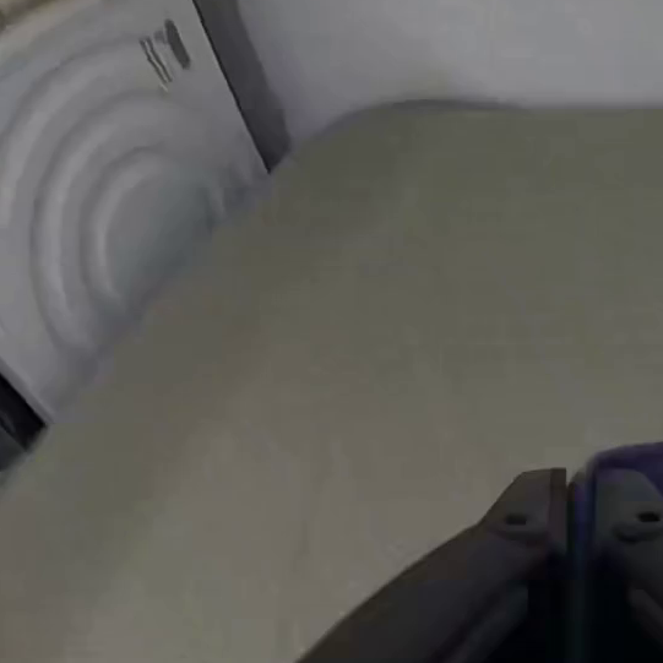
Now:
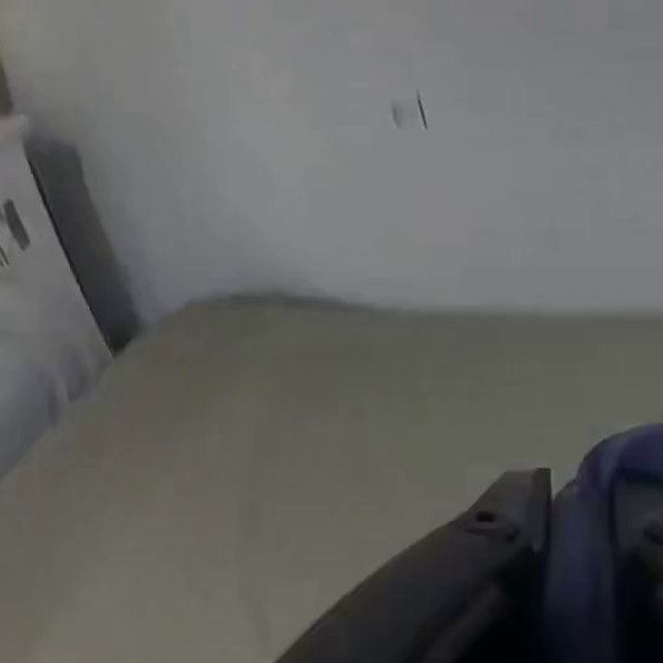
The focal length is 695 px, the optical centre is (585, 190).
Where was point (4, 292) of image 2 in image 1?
[166, 106]
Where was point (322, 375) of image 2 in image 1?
[497, 153]
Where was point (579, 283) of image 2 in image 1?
out of view
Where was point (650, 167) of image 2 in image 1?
out of view
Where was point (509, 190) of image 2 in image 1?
out of view
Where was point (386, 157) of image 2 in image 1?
out of view
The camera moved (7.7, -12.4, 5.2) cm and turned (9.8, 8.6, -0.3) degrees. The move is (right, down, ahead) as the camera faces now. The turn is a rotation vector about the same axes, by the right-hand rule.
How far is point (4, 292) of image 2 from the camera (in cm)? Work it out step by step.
Same point in image 1: (166, 106)
Lens distortion: too large to triangulate
Estimated depth ~ 74.6 cm
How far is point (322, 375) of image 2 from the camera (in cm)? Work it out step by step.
Same point in image 1: (497, 153)
Lens distortion: too large to triangulate
Estimated depth ~ 77.9 cm
